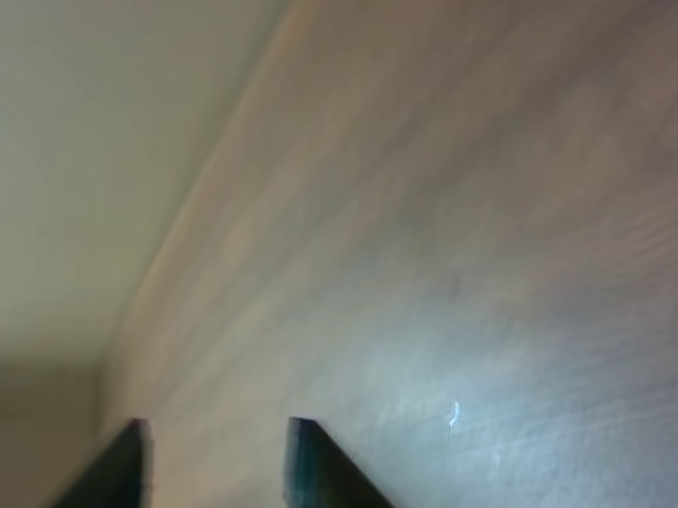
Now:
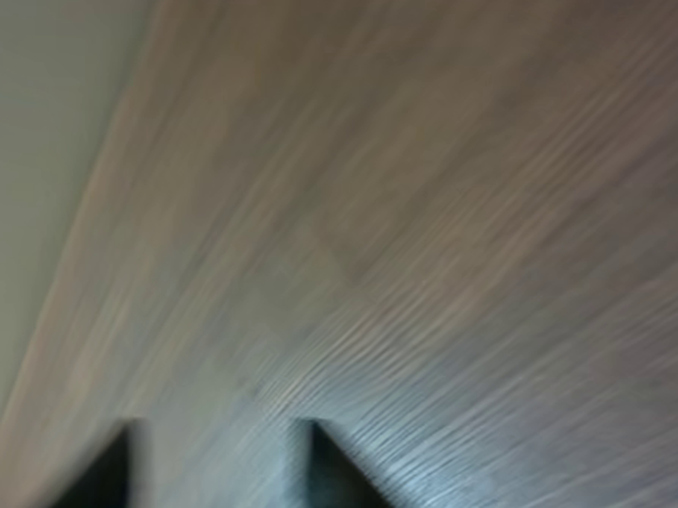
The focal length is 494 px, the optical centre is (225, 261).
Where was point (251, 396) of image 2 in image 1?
[444, 294]
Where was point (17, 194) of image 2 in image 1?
[196, 47]
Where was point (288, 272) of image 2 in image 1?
[534, 160]
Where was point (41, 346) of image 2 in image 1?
[196, 208]
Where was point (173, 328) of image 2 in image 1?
[355, 208]
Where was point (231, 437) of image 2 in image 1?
[408, 331]
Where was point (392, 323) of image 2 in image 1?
out of view
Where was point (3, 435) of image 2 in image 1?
[148, 285]
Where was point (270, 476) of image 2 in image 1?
[451, 380]
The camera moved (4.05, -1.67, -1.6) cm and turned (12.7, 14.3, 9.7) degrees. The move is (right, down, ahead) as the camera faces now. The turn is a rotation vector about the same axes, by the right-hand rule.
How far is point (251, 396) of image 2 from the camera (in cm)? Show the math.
In image 1: (444, 294)
Lens distortion: small
Without the rotation = (444, 294) rotated by (-12.7, -14.3, -9.7) degrees = (324, 374)
Parallax in x = 324 − 251 = 73 px
Pixels from centre = 324 − 225 = 99 px
Depth = (focal length × move right − pixels from centre × move ahead) ÷ parallax = (494 × 4.05 − 99 × (-1.6)) ÷ 73 = (2000.7 − (-158.4)) ÷ 73 = 2159.1 ÷ 73 = 29.6 cm
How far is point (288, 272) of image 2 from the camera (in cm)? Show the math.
In image 1: (534, 160)
Lens distortion: small
Without the rotation = (534, 160) rotated by (-12.7, -14.3, -9.7) degrees = (368, 241)
Parallax in x = 368 − 288 = 80 px
Pixels from centre = 368 − 225 = 143 px
Depth = (focal length × move right − pixels from centre × move ahead) ÷ parallax = (494 × 4.05 − 143 × (-1.6)) ÷ 80 = (2000.7 − (-228.8)) ÷ 80 = 2229.5 ÷ 80 = 27.9 cm
